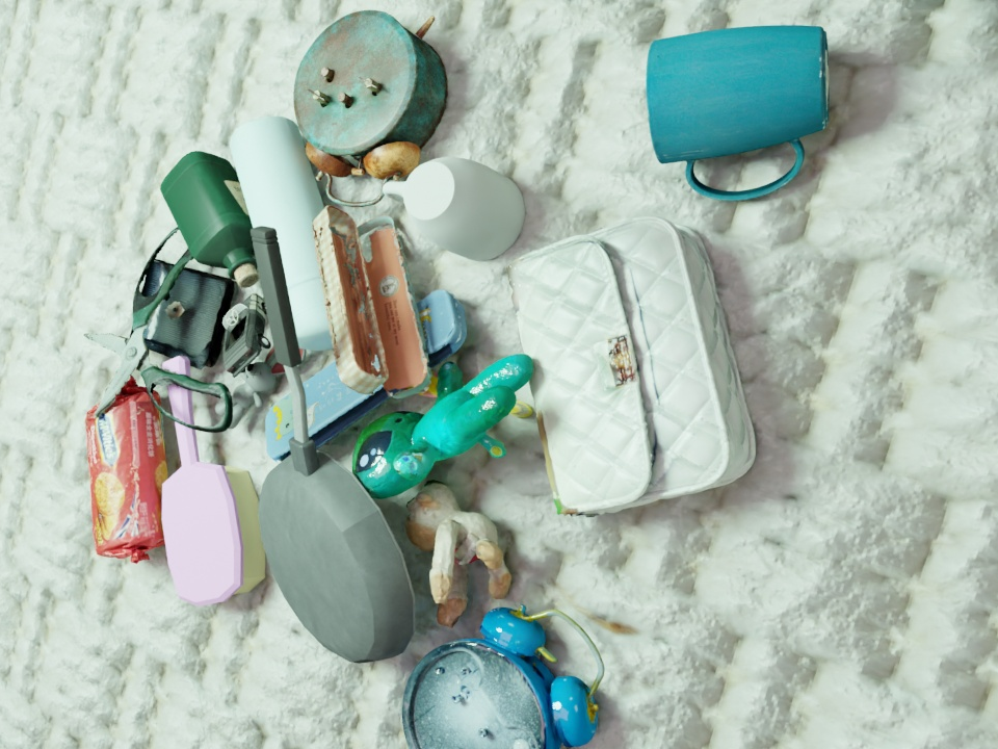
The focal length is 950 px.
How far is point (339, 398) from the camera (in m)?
0.77
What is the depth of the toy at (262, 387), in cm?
86.2
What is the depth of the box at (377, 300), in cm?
75.1
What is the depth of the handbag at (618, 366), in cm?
65.6
